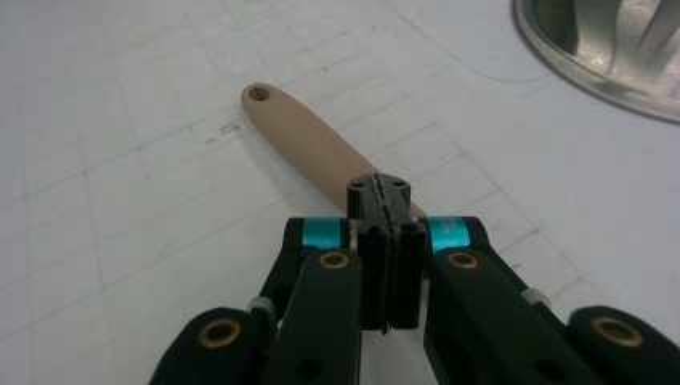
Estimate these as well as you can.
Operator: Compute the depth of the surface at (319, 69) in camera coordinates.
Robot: about 17.0 cm
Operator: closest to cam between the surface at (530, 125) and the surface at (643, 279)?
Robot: the surface at (643, 279)
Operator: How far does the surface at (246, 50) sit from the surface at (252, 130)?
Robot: about 5.8 cm
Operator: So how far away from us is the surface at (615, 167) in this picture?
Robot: about 12.9 cm
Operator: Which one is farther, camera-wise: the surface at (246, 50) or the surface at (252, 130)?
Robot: the surface at (246, 50)
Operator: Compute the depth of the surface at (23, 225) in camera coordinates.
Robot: about 13.4 cm
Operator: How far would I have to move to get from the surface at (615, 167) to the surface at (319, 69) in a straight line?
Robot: about 13.0 cm
